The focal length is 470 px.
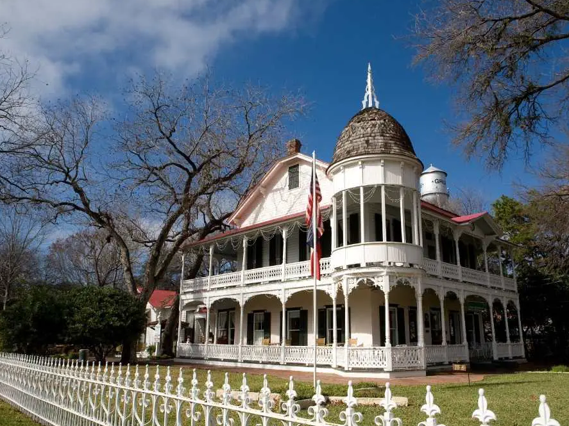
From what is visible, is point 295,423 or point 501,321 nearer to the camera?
point 295,423

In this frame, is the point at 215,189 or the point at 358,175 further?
the point at 215,189

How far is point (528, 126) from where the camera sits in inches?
381

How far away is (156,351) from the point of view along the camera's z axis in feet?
114

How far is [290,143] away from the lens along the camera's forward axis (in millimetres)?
26708

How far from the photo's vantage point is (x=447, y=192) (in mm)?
41772

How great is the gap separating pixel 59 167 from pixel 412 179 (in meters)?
18.9

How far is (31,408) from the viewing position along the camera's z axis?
9100 mm

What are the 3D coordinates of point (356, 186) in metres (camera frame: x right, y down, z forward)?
(2.94, -1.08, 19.14)

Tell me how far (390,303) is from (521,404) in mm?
10767

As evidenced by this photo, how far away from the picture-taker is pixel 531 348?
3048 cm

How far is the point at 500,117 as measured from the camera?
9.59 m

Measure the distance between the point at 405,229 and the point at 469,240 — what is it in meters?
8.42

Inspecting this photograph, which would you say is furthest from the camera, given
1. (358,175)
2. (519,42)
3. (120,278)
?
(120,278)

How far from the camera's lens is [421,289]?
18570 millimetres

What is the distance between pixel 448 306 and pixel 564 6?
62.7 ft

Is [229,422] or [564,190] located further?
[564,190]

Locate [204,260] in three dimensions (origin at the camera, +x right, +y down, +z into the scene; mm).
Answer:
(-6715, 4007, 39531)

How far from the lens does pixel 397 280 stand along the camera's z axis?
18243 millimetres

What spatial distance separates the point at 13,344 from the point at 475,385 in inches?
760

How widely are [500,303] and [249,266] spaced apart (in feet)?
49.1

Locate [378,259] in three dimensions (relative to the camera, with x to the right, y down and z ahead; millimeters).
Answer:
(3660, 1791, 18151)

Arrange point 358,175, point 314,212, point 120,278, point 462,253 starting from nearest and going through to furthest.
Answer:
1. point 314,212
2. point 358,175
3. point 462,253
4. point 120,278
